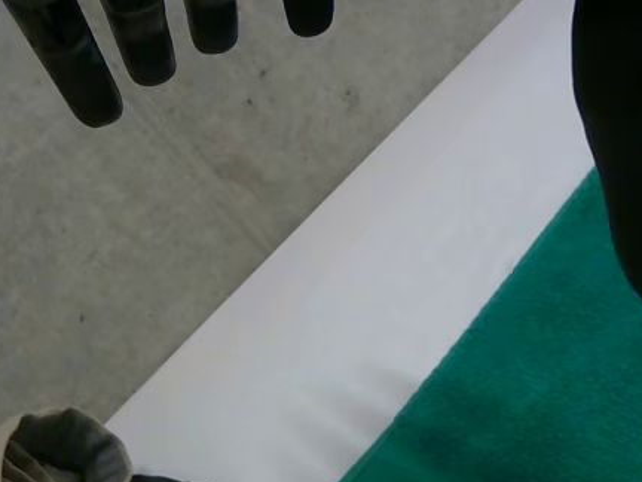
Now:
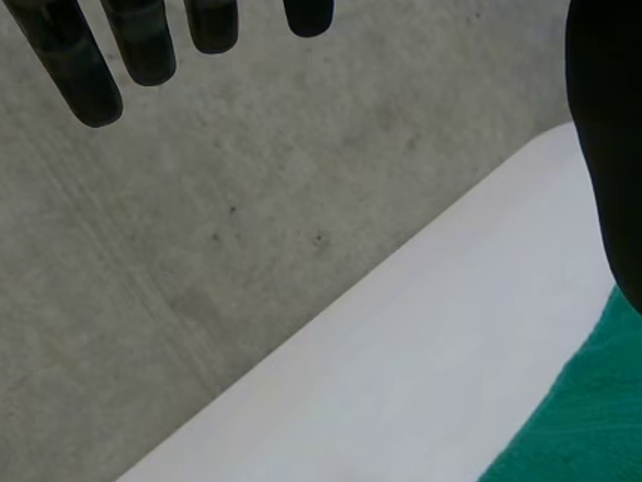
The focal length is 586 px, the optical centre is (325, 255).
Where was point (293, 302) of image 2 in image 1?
[330, 159]
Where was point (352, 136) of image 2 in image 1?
out of view
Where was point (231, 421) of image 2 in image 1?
[290, 269]
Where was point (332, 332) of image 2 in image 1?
[373, 180]
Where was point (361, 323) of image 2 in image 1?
[402, 167]
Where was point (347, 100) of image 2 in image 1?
out of view
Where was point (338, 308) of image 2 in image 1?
[375, 160]
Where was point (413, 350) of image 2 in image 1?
[459, 178]
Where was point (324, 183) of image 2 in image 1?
[348, 37]
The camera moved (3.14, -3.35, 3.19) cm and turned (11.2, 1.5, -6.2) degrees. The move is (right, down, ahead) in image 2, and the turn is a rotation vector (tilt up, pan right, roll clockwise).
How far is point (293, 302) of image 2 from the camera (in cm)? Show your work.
In image 1: (330, 159)
Lens distortion: small
Corrected for the turn = (330, 159) rotated by (-11.2, -1.5, 6.2) degrees = (319, 274)
Shift in y = 274 − 302 = -28 px
Pixels from centre = 274 − 255 = 19 px
Depth = (focal length × move down − pixels from centre × move ahead) / shift = (586 × (-3.35) − 19 × 3.19) / (-28) = (-1963.1 − 60.61) / (-28) = -2023.71 / (-28) = 72.3 cm
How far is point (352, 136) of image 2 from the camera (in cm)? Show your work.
In image 1: out of view, so can't triangulate
Estimated depth ≈ 77.8 cm
